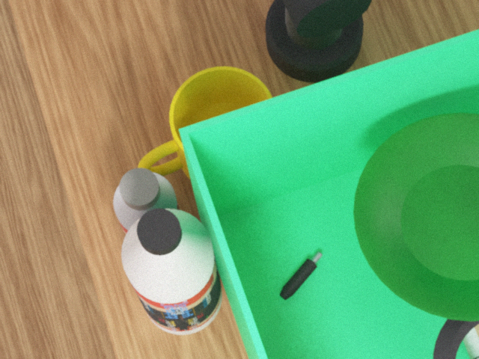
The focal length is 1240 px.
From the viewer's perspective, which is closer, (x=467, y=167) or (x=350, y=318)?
(x=467, y=167)

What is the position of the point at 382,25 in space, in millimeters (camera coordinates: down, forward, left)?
(-138, 1107, -128)

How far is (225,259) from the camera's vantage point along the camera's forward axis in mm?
819

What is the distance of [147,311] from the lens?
985mm

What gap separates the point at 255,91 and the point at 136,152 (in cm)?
12.2

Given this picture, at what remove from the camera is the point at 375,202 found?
0.90 metres

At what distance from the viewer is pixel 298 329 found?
1023 millimetres

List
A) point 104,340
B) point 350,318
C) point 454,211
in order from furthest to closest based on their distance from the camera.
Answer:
point 104,340, point 350,318, point 454,211

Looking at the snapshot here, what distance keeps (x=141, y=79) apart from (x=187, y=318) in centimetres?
24.0

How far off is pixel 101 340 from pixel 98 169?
2.154 feet

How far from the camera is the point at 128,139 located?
3.551 feet

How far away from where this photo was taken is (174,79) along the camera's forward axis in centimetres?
109.8

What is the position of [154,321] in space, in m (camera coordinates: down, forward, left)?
(0.115, 1.009, 0.069)

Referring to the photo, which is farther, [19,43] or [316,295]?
[19,43]

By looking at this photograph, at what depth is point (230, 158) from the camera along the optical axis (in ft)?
3.04

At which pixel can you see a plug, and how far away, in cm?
(300,277), 102.5 cm

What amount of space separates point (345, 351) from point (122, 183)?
0.24 metres

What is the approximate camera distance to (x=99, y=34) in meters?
1.11
